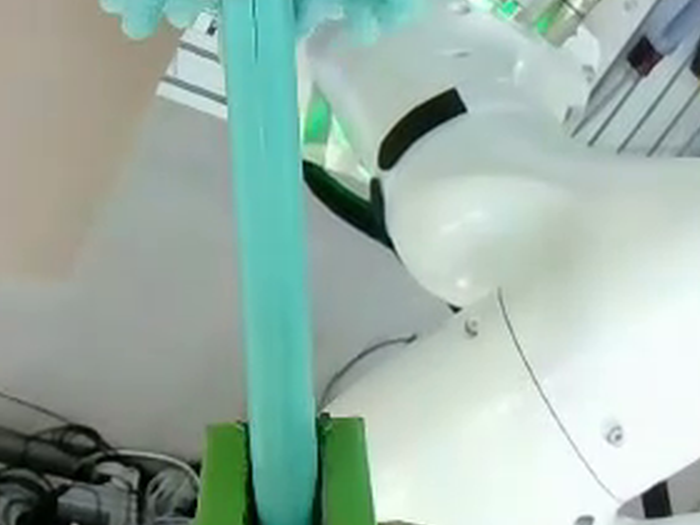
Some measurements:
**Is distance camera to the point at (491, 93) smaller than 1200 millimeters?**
yes

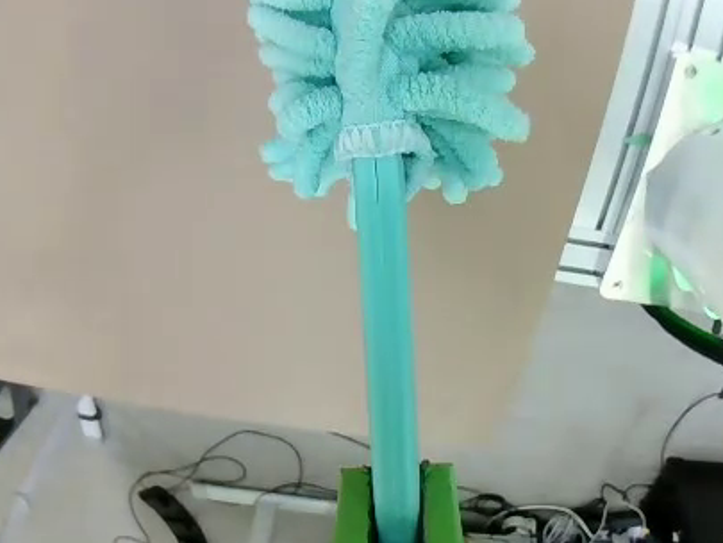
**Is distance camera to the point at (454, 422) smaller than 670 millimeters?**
yes

